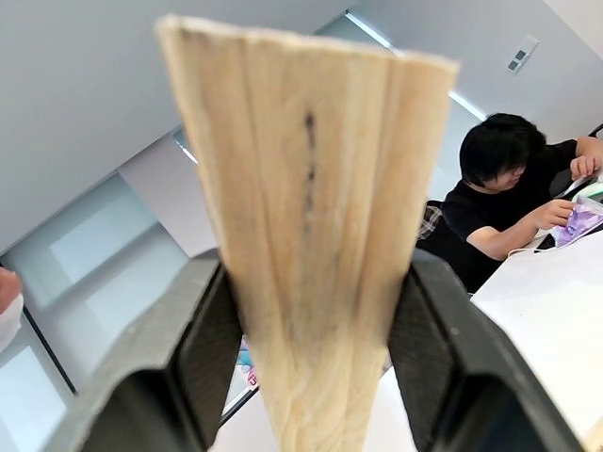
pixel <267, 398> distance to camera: 9.9 centimetres
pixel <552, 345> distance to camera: 43.5 centimetres
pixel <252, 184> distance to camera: 5.8 centimetres
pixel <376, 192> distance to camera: 6.0 centimetres
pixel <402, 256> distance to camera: 6.8 centimetres
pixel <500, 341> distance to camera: 5.6 centimetres
